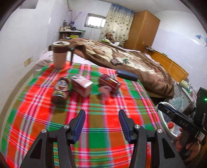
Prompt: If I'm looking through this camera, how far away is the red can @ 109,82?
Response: 29.9 cm

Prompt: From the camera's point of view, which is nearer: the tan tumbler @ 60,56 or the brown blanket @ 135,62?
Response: The tan tumbler

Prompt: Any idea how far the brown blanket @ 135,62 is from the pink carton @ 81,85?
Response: 118.5 cm

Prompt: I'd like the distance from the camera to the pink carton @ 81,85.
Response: 23.2 cm

